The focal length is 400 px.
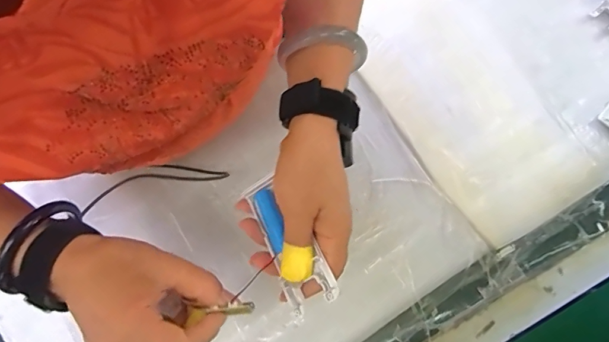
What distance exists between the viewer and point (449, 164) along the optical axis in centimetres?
48.3

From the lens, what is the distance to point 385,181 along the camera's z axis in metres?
0.491

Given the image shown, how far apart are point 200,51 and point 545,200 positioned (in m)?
0.431

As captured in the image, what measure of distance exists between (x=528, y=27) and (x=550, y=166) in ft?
0.593

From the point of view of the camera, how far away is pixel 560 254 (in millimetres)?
472

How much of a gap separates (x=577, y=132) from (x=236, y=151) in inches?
16.53

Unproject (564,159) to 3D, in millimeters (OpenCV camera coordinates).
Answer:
(312, -15, 476)

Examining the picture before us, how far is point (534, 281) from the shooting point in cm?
46.8

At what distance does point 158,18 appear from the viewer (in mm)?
227

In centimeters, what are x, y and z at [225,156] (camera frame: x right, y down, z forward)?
(-9.8, -1.9, 50.5)

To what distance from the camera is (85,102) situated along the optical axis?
254 mm

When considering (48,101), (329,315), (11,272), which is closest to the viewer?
(48,101)

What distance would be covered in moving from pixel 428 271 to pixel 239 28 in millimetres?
354

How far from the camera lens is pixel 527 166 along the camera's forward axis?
47.6 centimetres

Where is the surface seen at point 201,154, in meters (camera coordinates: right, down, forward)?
(-0.126, -0.020, 0.499)

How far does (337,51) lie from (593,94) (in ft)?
1.248

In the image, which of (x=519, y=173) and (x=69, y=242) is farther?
(x=519, y=173)

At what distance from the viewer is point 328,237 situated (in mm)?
295

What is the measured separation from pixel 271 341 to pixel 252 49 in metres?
0.334

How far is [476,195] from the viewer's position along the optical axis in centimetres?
47.5

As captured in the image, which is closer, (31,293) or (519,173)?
(31,293)

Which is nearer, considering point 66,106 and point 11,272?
point 66,106

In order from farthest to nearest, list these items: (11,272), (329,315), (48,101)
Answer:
(329,315), (11,272), (48,101)
